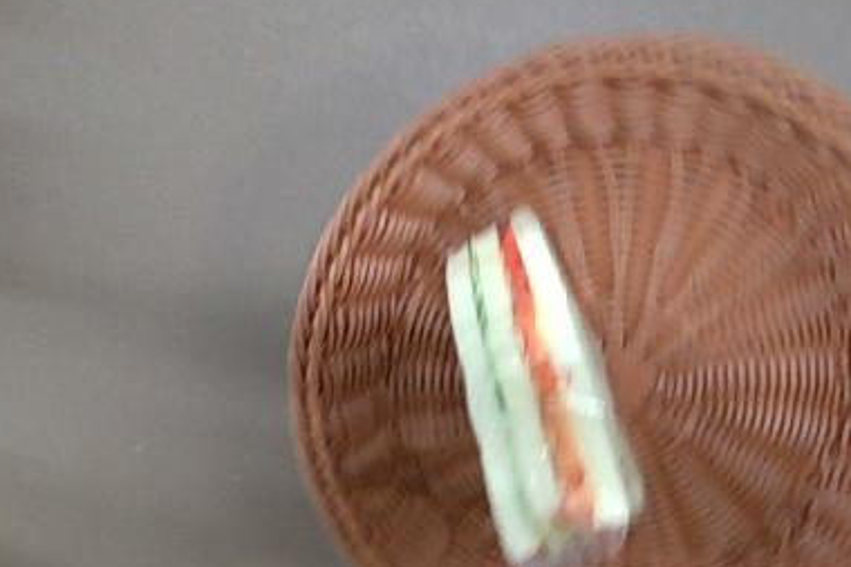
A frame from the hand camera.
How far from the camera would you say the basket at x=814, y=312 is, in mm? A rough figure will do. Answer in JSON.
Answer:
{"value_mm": 401}
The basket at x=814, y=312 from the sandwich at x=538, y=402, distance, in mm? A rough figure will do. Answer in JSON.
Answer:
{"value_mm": 154}
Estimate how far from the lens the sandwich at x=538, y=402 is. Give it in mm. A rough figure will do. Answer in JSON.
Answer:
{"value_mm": 333}
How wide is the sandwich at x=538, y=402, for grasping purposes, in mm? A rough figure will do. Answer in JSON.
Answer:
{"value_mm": 57}
